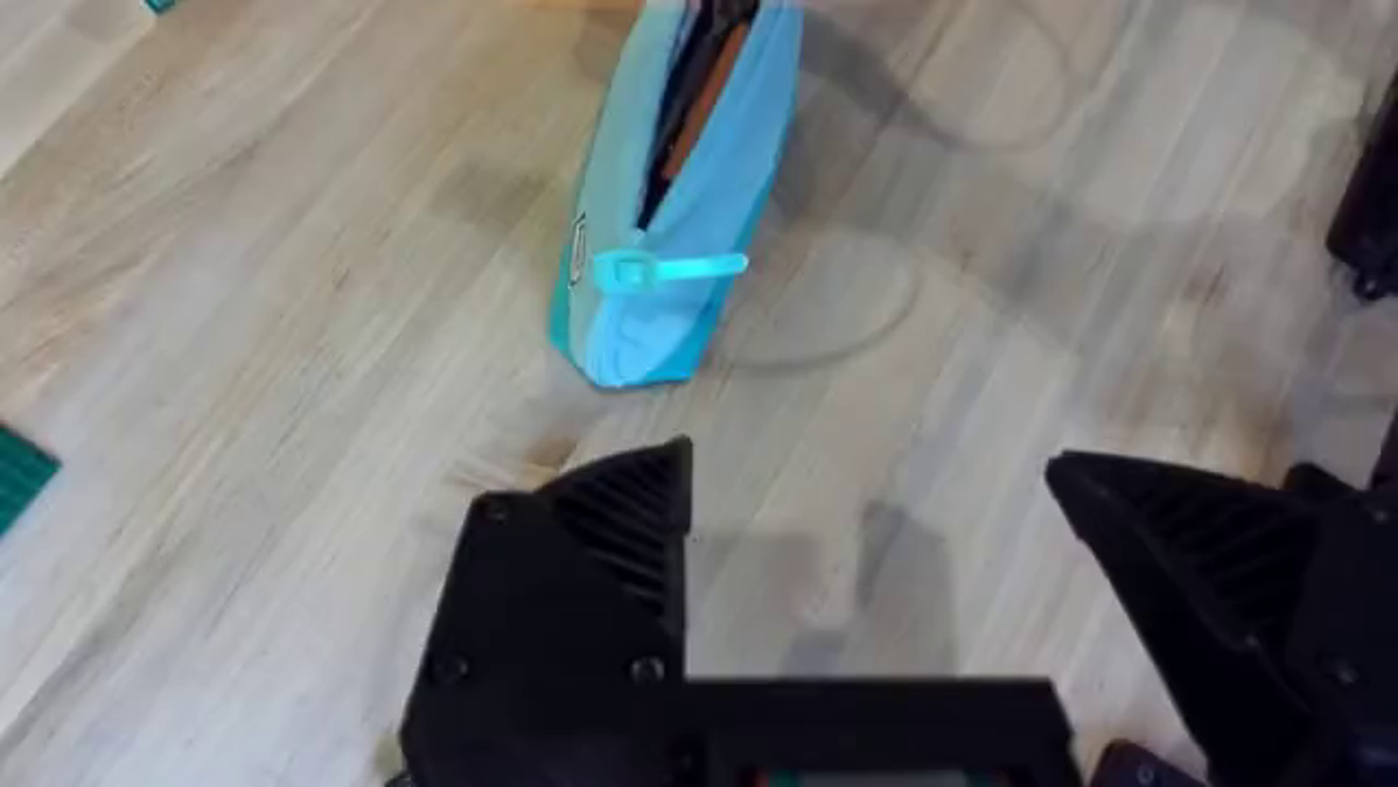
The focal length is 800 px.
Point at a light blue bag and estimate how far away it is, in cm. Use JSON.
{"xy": [643, 280], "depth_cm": 31.3}
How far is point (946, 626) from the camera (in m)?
0.383
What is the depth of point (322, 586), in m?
0.365
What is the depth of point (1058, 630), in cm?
38.7
